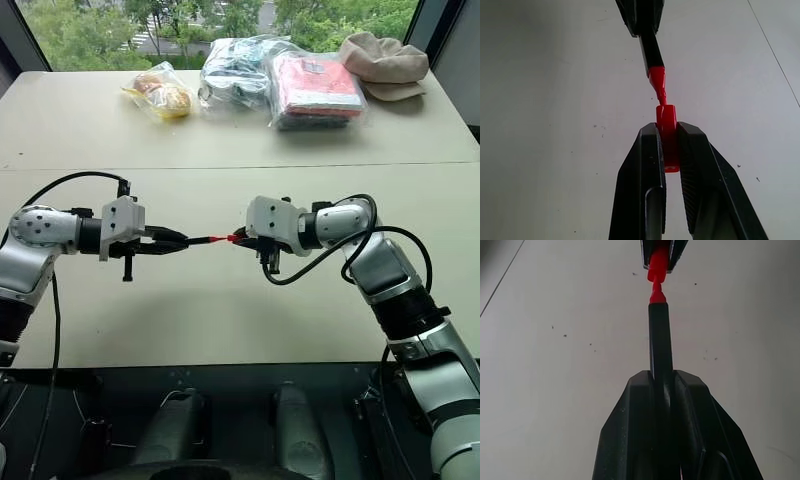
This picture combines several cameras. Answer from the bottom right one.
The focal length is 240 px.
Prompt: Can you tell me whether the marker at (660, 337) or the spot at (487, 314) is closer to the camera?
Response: the marker at (660, 337)

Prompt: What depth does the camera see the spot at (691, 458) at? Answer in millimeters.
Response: roughly 65 millimeters

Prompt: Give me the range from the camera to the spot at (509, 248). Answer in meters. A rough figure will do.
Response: roughly 0.32 meters

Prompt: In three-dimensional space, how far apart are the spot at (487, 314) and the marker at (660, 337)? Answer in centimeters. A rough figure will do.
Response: roughly 24 centimeters

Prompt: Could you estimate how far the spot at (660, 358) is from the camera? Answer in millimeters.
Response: roughly 95 millimeters

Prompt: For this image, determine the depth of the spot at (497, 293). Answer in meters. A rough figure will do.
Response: roughly 0.27 meters

